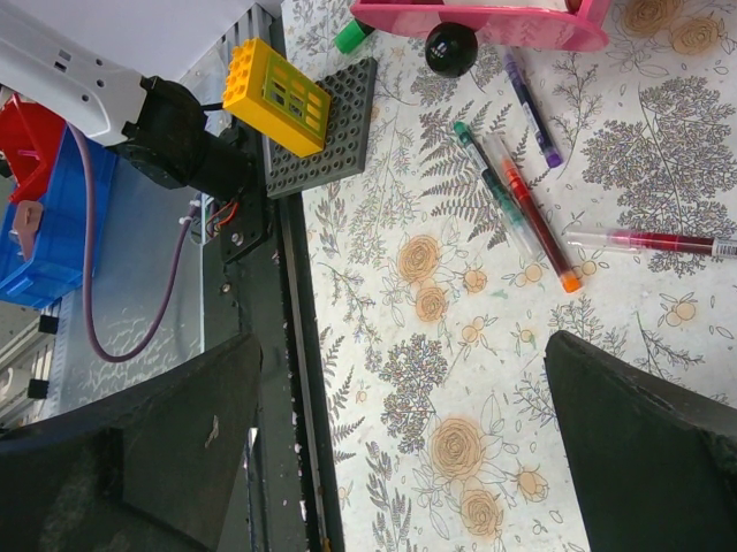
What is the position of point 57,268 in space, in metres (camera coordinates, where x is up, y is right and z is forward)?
(0.011, -0.455, 0.761)

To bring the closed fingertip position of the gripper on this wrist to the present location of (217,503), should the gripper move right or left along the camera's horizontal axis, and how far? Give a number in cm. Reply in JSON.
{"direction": "left", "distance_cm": 4.6}

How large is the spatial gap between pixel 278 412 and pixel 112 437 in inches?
14.94

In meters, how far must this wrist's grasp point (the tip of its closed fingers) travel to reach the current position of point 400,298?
0.25

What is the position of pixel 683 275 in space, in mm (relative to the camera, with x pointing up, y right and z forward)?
(0, 179, 268)

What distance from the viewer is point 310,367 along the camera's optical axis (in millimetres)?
440

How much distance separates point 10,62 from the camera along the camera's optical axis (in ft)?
1.32

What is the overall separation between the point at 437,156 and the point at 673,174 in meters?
0.18

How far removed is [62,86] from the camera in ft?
1.39

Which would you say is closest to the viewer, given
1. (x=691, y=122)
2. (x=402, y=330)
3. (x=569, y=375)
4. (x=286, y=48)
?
(x=569, y=375)

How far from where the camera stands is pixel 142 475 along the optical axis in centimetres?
8.6

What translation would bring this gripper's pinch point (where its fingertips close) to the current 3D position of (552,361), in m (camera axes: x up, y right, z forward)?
(-0.005, 0.043, -0.008)

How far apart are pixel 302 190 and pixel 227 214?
4.61 inches

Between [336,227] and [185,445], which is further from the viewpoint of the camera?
[336,227]

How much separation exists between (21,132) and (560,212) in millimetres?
905

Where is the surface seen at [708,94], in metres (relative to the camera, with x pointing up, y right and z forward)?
(0.111, 0.208, 0.288)

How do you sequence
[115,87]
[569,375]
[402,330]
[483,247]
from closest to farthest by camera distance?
[569,375] → [483,247] → [402,330] → [115,87]

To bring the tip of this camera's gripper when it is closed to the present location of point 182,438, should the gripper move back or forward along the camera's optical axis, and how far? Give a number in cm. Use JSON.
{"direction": "back", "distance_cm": 4.9}

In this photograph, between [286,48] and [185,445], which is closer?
[185,445]

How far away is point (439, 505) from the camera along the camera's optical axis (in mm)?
322

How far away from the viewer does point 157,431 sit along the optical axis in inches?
3.58

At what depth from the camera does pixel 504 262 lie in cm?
34.5

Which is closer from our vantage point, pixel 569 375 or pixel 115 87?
pixel 569 375

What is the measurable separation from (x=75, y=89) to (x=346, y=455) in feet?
1.22

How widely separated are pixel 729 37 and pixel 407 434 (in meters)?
0.33

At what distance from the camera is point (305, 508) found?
1.288 feet

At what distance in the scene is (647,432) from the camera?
0.271ft
